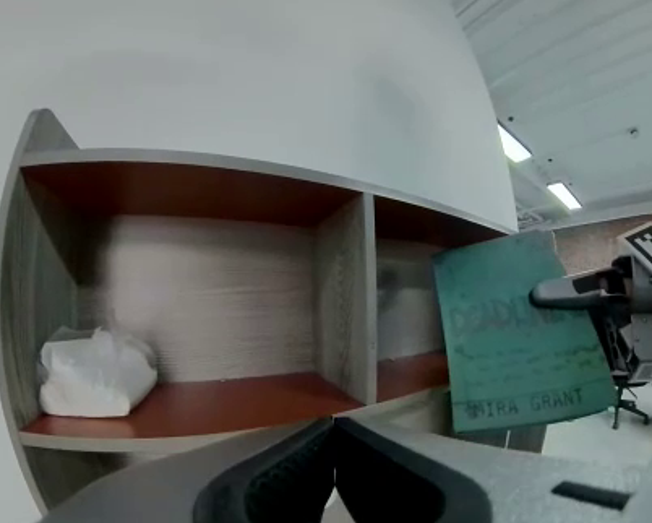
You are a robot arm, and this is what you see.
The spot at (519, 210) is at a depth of one hundred fifty-five inches.
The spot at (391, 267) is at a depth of sixteen inches.
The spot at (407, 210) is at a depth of eleven inches.
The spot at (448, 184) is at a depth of twenty inches.
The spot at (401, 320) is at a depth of sixteen inches.
